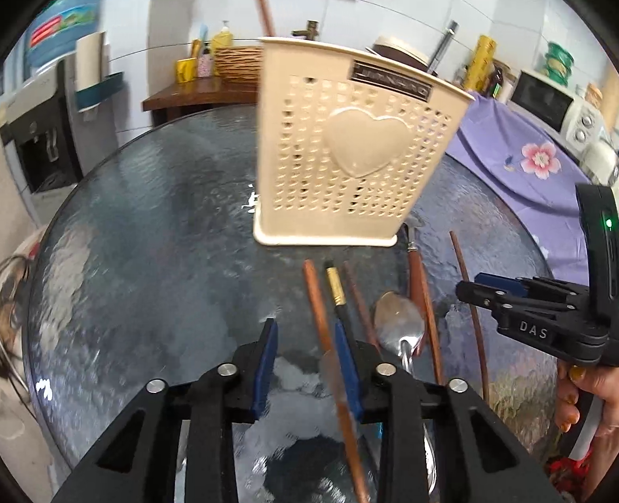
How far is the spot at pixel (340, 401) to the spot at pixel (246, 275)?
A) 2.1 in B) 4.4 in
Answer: B) 4.4 in
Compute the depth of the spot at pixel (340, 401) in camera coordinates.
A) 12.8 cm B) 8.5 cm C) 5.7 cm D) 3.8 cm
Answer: A) 12.8 cm
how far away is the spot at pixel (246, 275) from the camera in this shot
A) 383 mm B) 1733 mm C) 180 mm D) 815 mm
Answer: C) 180 mm
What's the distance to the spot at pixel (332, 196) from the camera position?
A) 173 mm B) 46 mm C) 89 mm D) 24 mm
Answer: A) 173 mm
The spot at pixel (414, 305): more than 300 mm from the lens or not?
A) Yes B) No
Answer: B) No
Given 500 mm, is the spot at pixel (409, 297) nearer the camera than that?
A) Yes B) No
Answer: A) Yes
